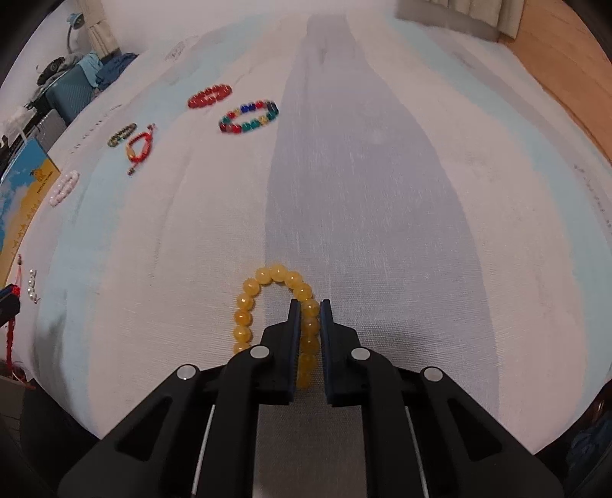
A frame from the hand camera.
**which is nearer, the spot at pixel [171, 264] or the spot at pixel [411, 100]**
spot at pixel [171, 264]

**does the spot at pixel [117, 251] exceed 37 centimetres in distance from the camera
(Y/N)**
N

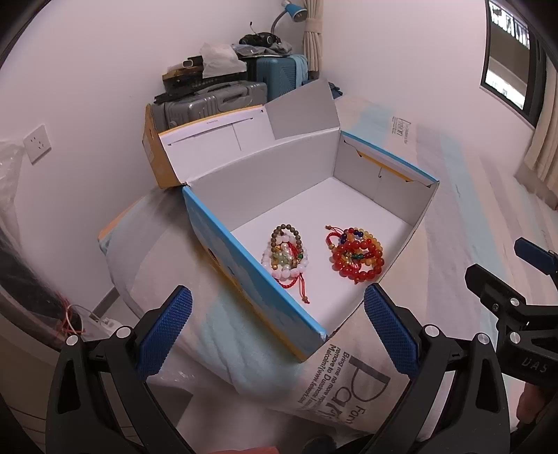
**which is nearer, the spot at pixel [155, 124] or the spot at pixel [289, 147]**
spot at pixel [289, 147]

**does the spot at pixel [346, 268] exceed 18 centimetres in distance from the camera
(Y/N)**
Y

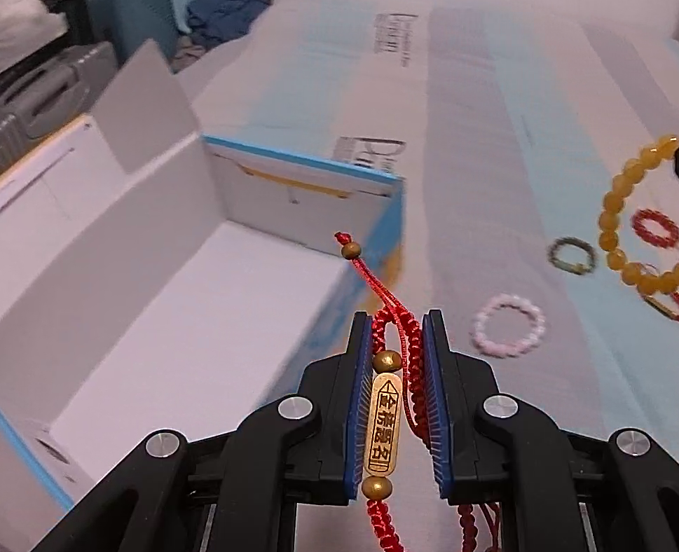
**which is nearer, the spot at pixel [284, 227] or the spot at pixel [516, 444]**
spot at pixel [516, 444]

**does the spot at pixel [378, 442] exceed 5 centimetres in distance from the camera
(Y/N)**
Y

